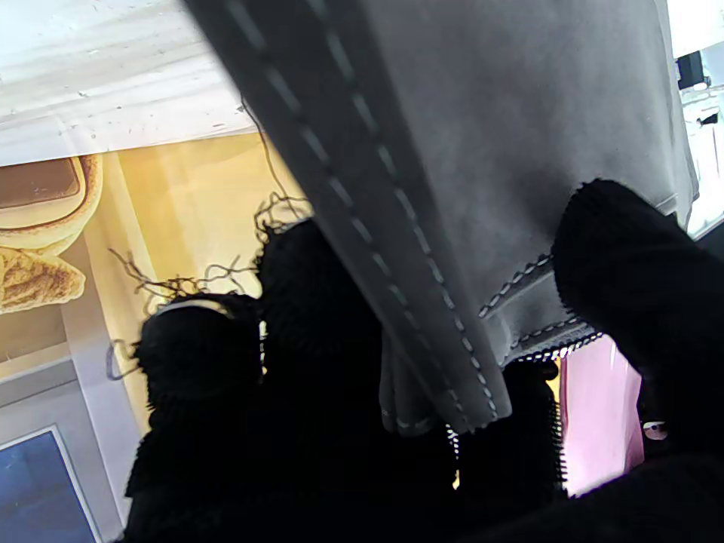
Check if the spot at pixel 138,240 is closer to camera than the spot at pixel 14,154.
no
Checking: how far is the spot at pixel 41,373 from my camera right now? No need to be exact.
16 inches
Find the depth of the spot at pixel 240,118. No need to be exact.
18 inches
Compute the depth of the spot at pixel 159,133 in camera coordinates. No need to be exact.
18 inches
